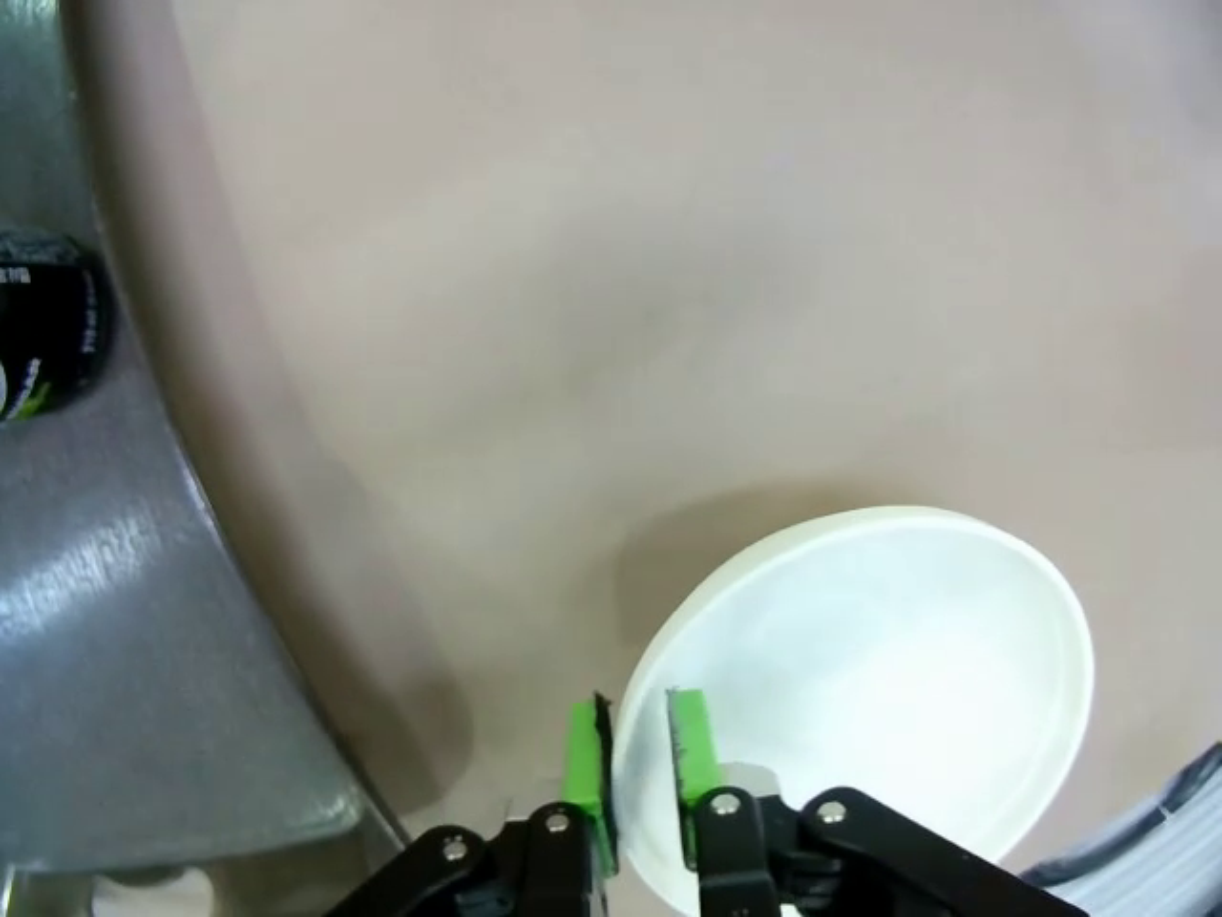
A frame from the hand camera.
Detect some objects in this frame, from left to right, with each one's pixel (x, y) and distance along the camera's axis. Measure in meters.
- black can: [54, 306]; 0.121 m
- gray metal tray: [151, 711]; 0.175 m

